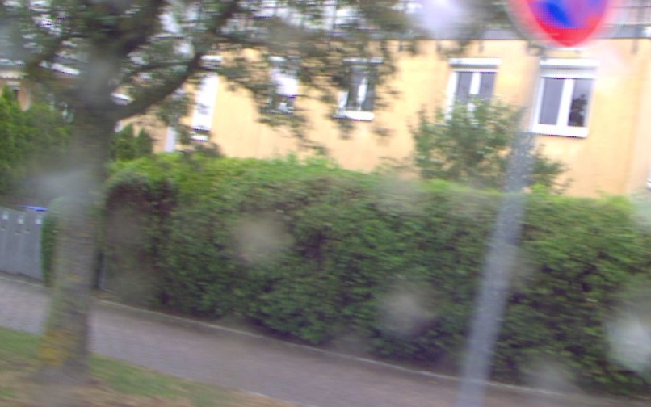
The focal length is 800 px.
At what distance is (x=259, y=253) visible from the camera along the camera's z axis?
36.3ft

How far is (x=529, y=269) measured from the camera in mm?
8897

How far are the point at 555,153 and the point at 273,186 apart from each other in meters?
6.70

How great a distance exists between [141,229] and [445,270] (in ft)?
17.7

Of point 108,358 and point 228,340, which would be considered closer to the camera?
point 108,358

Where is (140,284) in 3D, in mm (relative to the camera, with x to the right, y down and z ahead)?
(-2826, 1234, 12916)

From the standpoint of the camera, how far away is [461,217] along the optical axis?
9.31 m

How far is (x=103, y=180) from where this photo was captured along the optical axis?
19.8 feet

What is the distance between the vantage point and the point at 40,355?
275 inches

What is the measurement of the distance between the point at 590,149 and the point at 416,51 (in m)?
11.7

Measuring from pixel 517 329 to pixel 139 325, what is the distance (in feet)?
17.3

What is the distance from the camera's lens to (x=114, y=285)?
14.3 meters

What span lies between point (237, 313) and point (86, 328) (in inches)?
226

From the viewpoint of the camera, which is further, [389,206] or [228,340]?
[228,340]

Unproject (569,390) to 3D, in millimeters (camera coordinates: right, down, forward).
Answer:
(2776, 2043, 8678)

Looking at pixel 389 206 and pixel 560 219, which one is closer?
pixel 560 219

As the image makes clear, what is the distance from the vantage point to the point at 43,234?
14.7 metres

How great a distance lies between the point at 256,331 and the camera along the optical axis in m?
11.4

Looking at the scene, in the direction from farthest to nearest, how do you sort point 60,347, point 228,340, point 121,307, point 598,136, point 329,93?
point 598,136, point 121,307, point 228,340, point 329,93, point 60,347

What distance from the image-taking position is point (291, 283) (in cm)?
1085

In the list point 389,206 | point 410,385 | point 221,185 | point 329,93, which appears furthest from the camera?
point 221,185

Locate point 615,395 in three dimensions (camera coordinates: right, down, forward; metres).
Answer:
(3.28, 2.09, 8.56)

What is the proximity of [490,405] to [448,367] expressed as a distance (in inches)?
70.1
